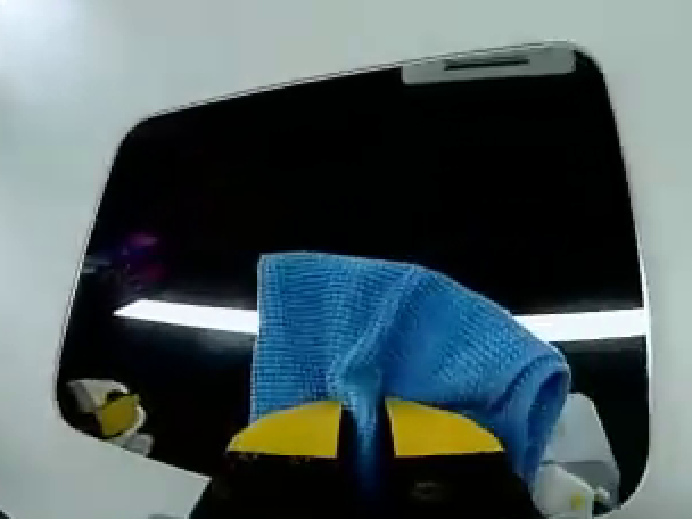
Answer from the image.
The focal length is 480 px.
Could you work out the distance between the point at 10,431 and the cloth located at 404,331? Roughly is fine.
Close to 22 cm.
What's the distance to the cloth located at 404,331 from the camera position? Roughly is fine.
Approximately 12 cm.
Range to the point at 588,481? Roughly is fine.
Close to 11 cm.
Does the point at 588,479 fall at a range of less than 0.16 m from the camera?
Yes.
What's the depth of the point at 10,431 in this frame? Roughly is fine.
It's 20 cm away.
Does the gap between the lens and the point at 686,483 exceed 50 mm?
Yes.
